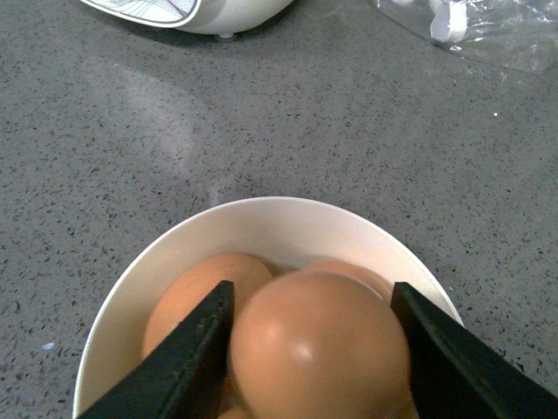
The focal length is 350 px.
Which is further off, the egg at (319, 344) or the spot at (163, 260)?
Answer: I think the spot at (163, 260).
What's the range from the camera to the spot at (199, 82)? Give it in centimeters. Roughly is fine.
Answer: About 26 cm from the camera.
